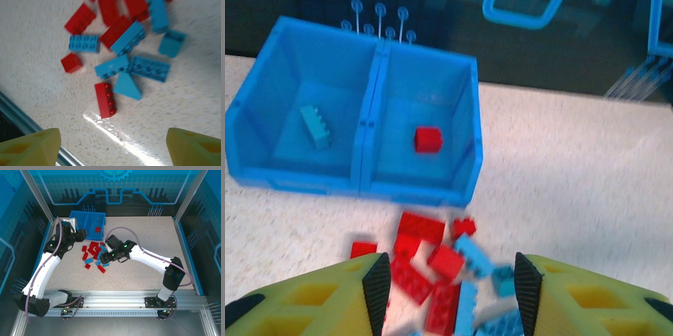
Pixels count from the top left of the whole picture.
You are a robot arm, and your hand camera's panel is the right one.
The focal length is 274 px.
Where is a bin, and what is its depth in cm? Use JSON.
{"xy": [309, 183], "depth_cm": 34.6}
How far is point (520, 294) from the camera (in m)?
0.088
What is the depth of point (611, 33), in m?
0.528
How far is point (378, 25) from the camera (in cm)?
46.7
